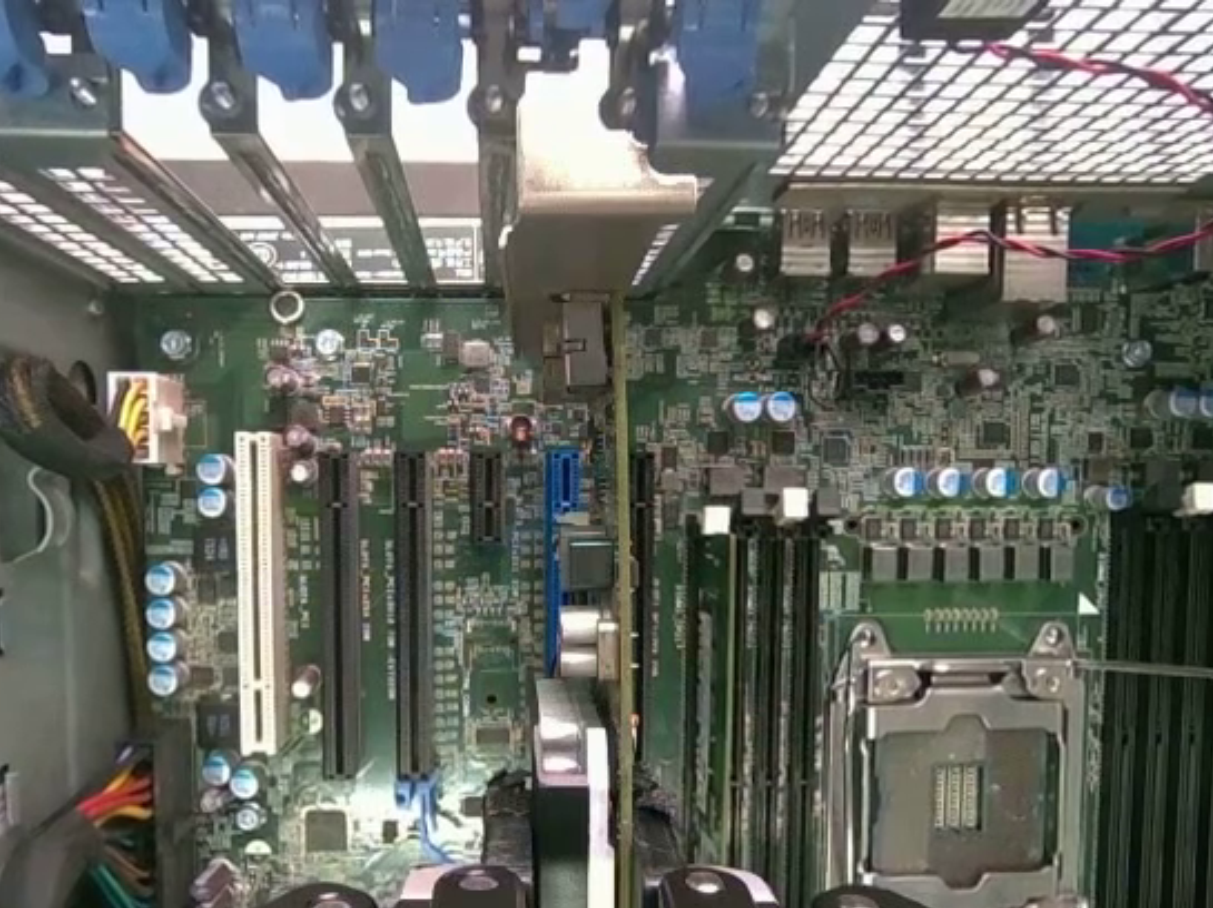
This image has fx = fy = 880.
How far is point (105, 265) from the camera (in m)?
0.208
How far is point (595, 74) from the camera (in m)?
0.133
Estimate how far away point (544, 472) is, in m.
0.243
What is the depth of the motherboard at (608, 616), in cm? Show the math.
Physical span ≈ 27.2 cm
Edges: (151, 615), (1110, 619)
Span in pixels = √((1110 − 151)² + (619 − 615)²) = 959 px
Distance from the camera = focal length × physical span ÷ span in pixels = 880 × 27.2 ÷ 959 = 25.0 cm
